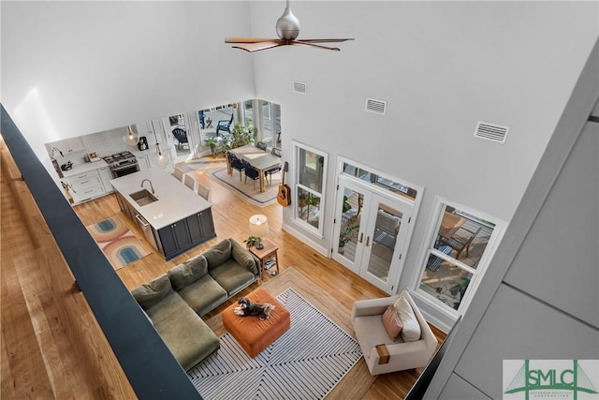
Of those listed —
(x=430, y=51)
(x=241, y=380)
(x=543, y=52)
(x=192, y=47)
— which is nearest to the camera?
(x=543, y=52)

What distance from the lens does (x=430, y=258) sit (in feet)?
15.0

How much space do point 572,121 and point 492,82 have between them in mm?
2990

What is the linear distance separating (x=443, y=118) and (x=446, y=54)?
68 centimetres

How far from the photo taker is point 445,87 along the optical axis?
345cm

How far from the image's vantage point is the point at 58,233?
72 centimetres

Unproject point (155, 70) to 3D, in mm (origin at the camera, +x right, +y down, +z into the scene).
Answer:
(-2281, -2051, 4840)

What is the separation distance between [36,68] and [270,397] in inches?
204

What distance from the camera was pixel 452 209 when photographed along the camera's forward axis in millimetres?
4082

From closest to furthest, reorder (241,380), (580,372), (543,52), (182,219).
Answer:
(580,372), (543,52), (241,380), (182,219)

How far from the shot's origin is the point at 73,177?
775 centimetres

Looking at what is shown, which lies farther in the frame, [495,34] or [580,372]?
[495,34]

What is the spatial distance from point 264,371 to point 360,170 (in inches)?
130

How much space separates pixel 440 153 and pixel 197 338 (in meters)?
4.05

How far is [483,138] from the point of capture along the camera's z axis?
334cm

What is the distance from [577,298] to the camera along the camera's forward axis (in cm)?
76

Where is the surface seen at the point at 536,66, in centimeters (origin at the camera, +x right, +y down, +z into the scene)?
(218, -123, 280)

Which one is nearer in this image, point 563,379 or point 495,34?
point 563,379

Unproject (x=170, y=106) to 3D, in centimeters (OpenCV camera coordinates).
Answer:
(-219, -160, 520)

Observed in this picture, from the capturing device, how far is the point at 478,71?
124 inches

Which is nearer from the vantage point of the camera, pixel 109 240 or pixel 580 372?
pixel 580 372

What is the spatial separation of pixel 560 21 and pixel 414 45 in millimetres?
1326

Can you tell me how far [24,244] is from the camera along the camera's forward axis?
1.01 metres
